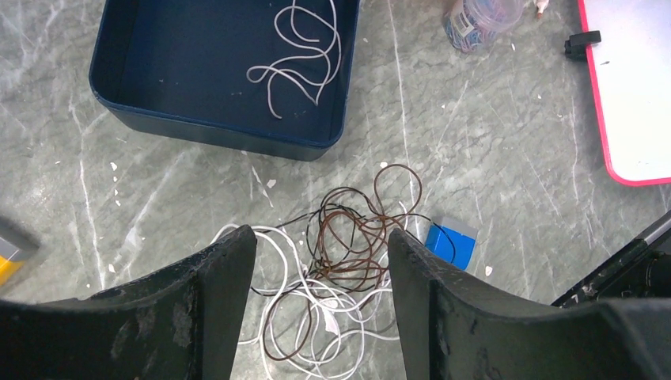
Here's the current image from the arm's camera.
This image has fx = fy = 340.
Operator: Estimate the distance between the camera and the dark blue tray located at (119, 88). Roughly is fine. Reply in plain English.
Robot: In this image, the depth of the dark blue tray located at (119, 88) is roughly 282 millimeters.
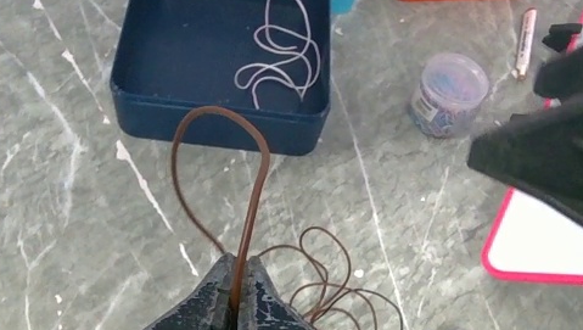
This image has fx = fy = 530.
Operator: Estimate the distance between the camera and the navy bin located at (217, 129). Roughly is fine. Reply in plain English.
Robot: In this image, the depth of the navy bin located at (217, 129) is roughly 450 millimeters.
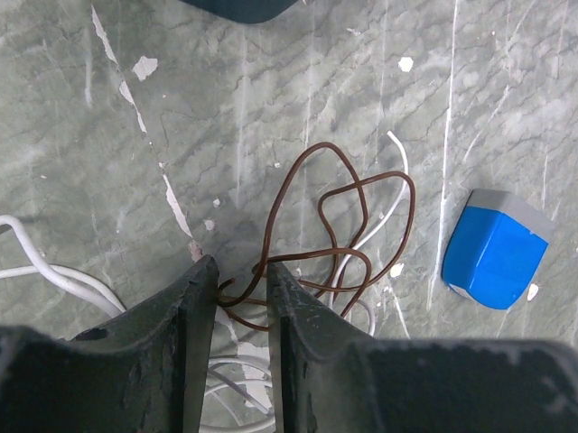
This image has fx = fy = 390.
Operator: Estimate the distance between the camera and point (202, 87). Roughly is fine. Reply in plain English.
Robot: In this image, the depth of point (202, 87) is roughly 139 millimeters.
